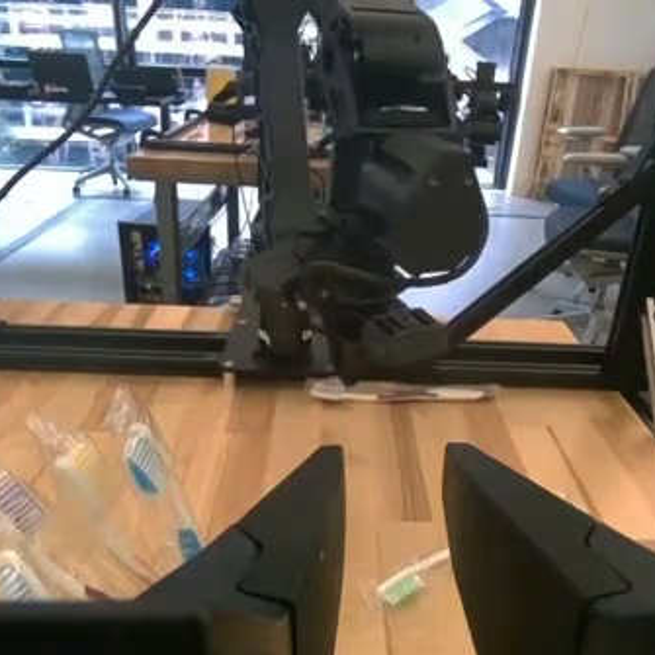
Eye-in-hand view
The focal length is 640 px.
* **fingertip centering move for the toothbrush seen at column 401, row 587:** right by 0.028 m; down by 0.232 m
* **jaw tips to the toothbrush seen at column 401, row 587 forward along the tool axis:** 0.247 m
